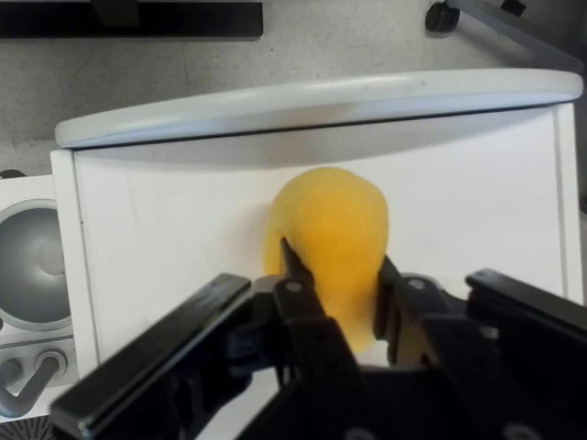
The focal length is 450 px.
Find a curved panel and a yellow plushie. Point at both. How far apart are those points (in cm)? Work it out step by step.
Curved panel: at (315, 101), depth: about 16.0 cm
Yellow plushie: at (334, 220), depth: about 15.9 cm
Difference across the image: about 4.3 cm
Depth difference = 16.0 - 15.9 = 0.1 cm
Total distance = sqrt(difference across the image^2 + depth difference^2) = sqrt(4.3^2 + 0.1^2) = 4.3 cm
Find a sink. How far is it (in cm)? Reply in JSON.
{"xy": [25, 263], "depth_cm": 58.5}
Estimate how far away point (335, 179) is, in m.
0.169
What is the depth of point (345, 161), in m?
0.216
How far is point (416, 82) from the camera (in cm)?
16.2
